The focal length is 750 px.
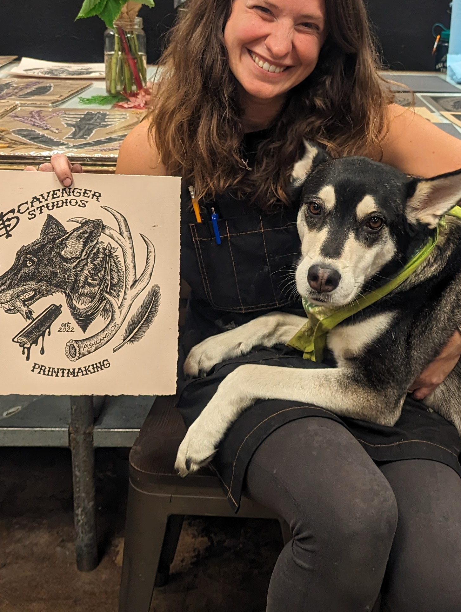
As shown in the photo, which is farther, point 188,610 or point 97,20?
point 97,20

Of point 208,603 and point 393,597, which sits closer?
point 393,597

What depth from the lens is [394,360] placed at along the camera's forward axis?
4.94ft

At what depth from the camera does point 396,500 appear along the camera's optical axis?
1.41 metres

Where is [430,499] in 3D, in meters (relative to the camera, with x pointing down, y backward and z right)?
(0.35, -1.40, 0.37)

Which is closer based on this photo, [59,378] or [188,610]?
[59,378]

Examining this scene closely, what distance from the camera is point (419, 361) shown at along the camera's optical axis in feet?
5.15

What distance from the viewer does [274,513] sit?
1.49 m

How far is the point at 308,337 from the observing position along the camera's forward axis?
161 cm

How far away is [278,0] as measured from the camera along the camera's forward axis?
1.49 m

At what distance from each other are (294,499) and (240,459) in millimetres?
146

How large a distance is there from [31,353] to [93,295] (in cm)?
18

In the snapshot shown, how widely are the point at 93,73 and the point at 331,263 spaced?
6.66 feet

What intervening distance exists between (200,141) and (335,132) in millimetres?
313

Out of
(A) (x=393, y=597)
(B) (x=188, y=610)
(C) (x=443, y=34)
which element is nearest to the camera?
(A) (x=393, y=597)

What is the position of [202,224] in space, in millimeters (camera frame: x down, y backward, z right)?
(-192, -1748, -63)

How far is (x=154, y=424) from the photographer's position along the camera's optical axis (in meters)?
1.72

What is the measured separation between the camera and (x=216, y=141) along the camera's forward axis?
5.40 feet

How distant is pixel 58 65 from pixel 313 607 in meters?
2.59

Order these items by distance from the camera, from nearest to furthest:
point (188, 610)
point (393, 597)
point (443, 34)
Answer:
point (393, 597) → point (188, 610) → point (443, 34)

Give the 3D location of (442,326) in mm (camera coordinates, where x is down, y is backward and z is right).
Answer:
(42, -1591, 456)

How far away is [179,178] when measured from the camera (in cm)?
167

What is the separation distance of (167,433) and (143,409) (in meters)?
0.62
